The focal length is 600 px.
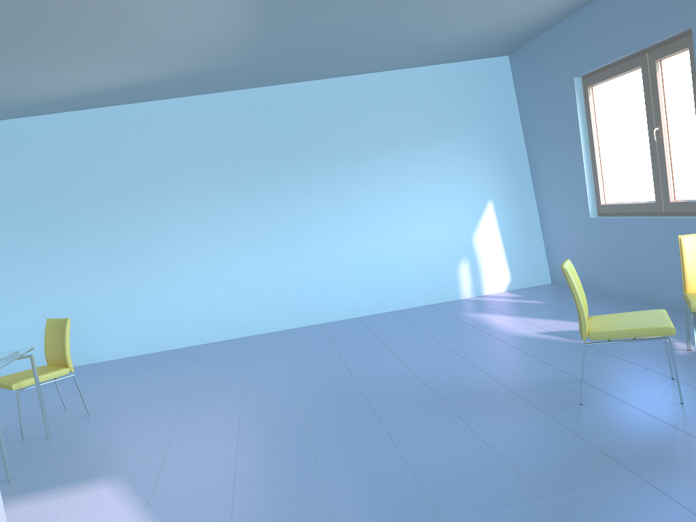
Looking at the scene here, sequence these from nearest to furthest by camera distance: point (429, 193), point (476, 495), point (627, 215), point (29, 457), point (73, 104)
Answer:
1. point (476, 495)
2. point (29, 457)
3. point (627, 215)
4. point (73, 104)
5. point (429, 193)

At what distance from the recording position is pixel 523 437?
2.78 meters

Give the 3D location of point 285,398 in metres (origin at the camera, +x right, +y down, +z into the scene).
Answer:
(-0.41, 0.90, 3.93)

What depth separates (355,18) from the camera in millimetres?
4386

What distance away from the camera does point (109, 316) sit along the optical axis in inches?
238

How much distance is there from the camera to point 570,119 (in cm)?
557

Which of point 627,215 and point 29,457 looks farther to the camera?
point 627,215

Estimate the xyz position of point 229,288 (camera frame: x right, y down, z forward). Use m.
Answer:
(-1.21, 0.28, 6.15)

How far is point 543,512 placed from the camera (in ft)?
7.03

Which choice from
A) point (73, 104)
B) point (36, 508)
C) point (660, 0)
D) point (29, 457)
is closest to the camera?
point (36, 508)

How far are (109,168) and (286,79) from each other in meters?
1.96

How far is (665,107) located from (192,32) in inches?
136

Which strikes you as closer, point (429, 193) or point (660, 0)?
point (660, 0)

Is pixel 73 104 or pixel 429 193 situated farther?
pixel 429 193

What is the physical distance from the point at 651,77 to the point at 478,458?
132 inches

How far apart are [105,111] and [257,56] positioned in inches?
77.0

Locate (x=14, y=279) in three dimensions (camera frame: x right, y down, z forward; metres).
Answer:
(-3.28, 0.18, 5.93)

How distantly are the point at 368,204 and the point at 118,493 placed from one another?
4017 millimetres

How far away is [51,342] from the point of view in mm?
4324

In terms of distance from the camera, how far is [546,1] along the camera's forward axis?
4.72m

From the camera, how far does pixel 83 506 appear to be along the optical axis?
2784mm

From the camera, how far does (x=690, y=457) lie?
93.0 inches

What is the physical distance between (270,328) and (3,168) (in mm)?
3022
